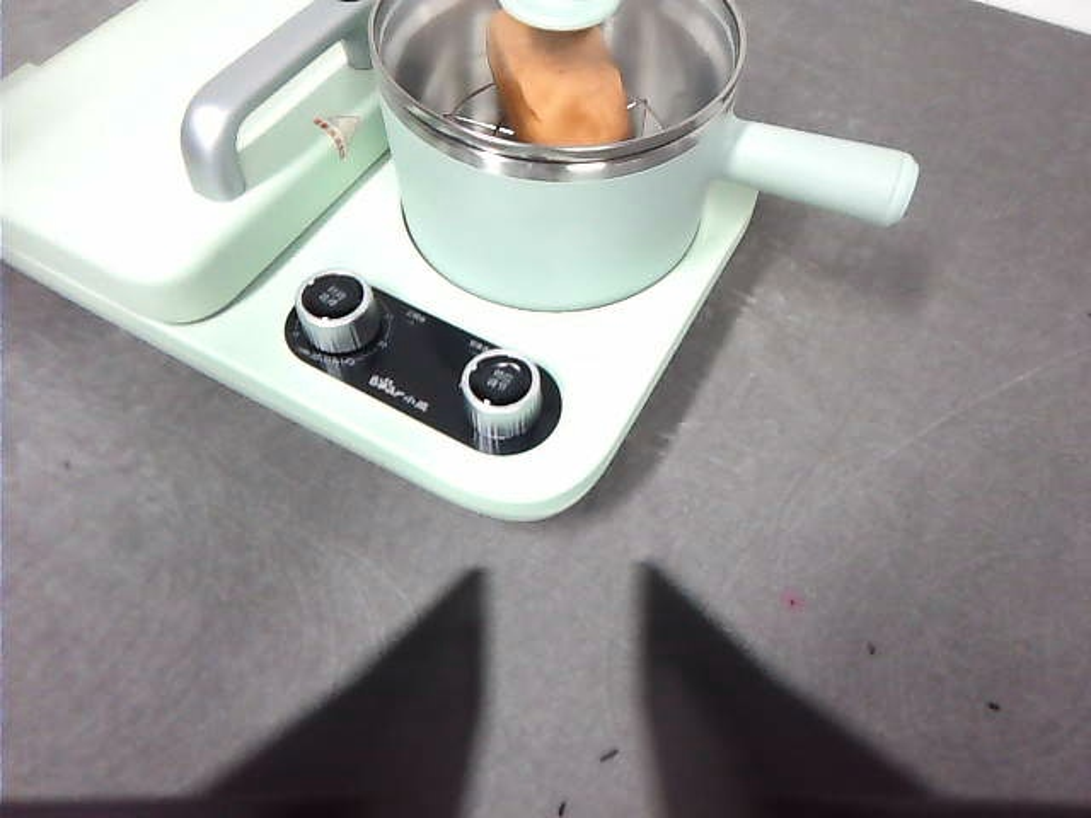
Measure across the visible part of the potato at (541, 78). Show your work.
Actual size ≈ 5.7 cm
Edges: (495, 78), (621, 78)
Size in the image = 621 - 495 = 126 px
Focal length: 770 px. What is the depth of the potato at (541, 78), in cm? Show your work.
Depth = focal length · actual size / size in the image = 770 · 5.7 / 126 = 34.8 cm
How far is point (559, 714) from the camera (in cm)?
31.8
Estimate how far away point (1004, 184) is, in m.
0.494
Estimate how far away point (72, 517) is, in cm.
35.6
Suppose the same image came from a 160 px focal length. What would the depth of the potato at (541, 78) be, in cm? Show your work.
Depth = focal length · actual size / size in the image = 160 · 5.7 / 126 = 7.2 cm
